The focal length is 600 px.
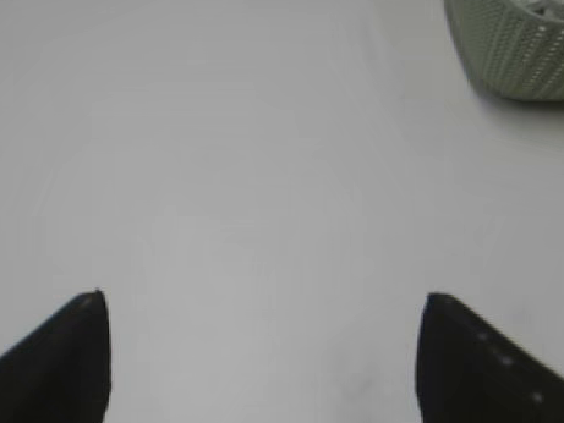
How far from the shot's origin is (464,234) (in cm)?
35.6

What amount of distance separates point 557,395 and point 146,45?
0.375 meters

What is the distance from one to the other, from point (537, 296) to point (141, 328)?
8.46 inches

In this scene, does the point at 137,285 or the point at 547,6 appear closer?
the point at 137,285

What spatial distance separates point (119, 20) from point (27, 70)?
0.239 feet

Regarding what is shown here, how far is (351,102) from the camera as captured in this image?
39.7 centimetres

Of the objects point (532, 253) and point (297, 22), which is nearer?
point (532, 253)

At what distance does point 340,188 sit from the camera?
370 millimetres

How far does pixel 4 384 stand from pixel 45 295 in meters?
0.262

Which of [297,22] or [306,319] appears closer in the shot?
[306,319]

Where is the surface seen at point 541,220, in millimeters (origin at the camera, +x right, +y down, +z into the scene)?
(150, 5, 361)

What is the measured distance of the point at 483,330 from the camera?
0.337 ft

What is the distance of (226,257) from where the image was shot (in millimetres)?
343

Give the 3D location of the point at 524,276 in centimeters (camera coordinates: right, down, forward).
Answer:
(13.3, 3.6, 34.5)

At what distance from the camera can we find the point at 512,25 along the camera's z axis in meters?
0.347

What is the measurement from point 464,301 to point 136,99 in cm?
23.5

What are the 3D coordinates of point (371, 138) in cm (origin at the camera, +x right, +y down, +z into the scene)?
(5.7, -4.7, 38.6)

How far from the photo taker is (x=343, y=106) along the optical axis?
1.295 ft

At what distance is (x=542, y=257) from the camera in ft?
1.151

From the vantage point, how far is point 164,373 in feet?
1.027
